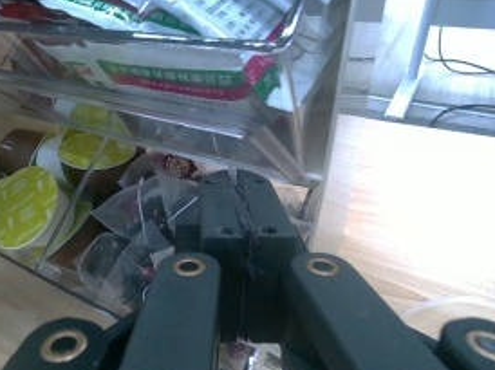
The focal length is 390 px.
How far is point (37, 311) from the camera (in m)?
0.285
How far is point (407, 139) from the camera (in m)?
0.393
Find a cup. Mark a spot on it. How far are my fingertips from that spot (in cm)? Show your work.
Where the fingertips would meet: at (229, 202), depth ≈ 11.2 cm
Cup: at (17, 148), depth ≈ 29.7 cm
Forward = object depth - fingertip depth = 29.7 - 11.2 = 18.5 cm
Right of the fingertips ≈ -14.6 cm
Down from the fingertips ≈ -3.0 cm
Straight-line distance = sqrt(forward^2 + right^2 + down^2) = sqrt(18.5^2 + (-14.6)^2 + (-3.0)^2) = 23.8 cm
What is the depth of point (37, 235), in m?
0.225
